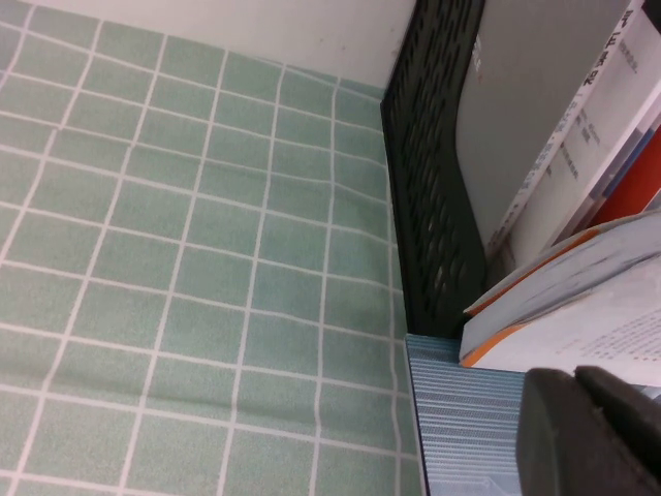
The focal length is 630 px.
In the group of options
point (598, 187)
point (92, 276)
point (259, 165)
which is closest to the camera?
point (598, 187)

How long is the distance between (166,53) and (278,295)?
9.59 inches

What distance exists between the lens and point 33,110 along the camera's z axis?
0.450 metres

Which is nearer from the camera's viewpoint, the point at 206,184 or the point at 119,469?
the point at 119,469

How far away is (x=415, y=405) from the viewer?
33.0cm

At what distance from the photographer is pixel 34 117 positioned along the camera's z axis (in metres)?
0.446

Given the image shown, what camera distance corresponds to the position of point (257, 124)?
1.679ft

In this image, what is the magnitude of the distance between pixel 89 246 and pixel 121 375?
0.093m

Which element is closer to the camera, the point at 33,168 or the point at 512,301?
the point at 512,301

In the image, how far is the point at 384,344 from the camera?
1.370 feet

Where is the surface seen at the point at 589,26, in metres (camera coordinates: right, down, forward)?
(0.102, -0.091, 0.253)

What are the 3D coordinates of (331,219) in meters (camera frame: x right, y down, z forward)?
(-0.002, -0.027, 0.472)

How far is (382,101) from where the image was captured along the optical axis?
0.577 metres

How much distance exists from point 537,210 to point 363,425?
6.34 inches

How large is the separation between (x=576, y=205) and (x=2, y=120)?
1.231 feet

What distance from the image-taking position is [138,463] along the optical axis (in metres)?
0.326

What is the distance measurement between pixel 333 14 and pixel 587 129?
0.308 metres

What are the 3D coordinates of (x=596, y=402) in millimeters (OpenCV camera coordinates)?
(41, 23, 99)

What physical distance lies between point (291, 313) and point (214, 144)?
0.517ft

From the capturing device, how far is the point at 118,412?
33.8 centimetres

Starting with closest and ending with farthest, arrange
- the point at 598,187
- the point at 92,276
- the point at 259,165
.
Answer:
the point at 598,187 < the point at 92,276 < the point at 259,165

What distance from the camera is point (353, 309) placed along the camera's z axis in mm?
428

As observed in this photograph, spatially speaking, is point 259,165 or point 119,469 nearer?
point 119,469
